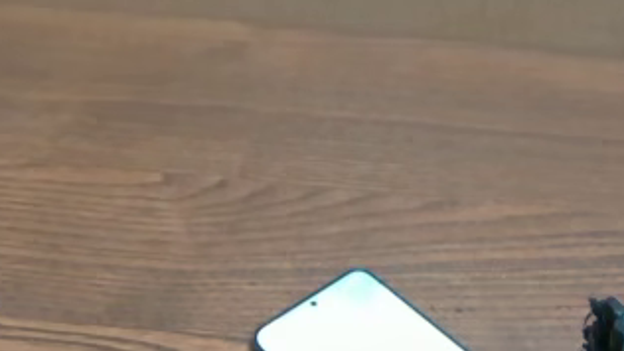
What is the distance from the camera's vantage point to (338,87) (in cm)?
51.9

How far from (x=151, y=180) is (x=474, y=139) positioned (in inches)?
9.21

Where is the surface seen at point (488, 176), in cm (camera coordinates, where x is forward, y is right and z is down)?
(43.6, 11.8, 0.0)

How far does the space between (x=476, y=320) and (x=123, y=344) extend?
17.2cm

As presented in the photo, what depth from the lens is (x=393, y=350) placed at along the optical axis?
30.7 centimetres

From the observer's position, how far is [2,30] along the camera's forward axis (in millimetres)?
548

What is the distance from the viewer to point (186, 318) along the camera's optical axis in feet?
1.031

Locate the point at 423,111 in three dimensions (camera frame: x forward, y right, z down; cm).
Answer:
(50.1, 8.6, -5.1)

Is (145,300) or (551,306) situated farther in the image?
(551,306)

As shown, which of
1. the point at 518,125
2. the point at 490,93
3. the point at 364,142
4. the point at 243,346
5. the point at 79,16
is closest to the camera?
the point at 243,346

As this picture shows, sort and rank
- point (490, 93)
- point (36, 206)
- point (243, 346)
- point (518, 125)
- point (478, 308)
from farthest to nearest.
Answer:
point (490, 93)
point (518, 125)
point (36, 206)
point (478, 308)
point (243, 346)

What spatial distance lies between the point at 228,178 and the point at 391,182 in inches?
4.16

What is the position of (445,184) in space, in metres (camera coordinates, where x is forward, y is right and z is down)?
(0.425, 0.086, 0.005)

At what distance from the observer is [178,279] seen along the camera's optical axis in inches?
13.14

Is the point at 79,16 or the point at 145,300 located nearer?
the point at 145,300

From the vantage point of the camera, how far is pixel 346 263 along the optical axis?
0.356 metres

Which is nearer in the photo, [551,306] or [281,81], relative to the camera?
[551,306]

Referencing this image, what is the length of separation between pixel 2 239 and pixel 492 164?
0.311 m

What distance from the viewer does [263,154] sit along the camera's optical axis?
17.04 inches

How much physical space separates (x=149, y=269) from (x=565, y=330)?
213 millimetres

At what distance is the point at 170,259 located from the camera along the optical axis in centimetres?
34.5

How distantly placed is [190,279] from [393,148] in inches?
7.19

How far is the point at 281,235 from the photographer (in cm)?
36.8
